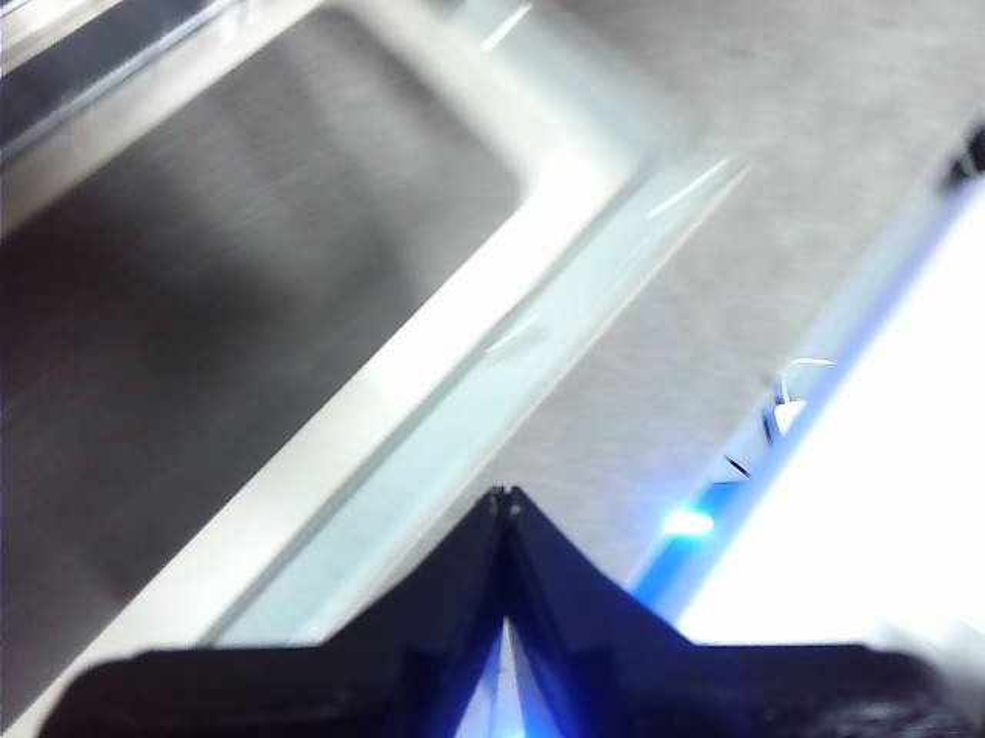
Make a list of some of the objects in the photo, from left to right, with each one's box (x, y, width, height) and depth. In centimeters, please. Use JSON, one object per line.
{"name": "white metal frame", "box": [5, 0, 635, 738], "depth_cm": 30.6}
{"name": "bright white panel", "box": [679, 184, 306, 469], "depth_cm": 35.5}

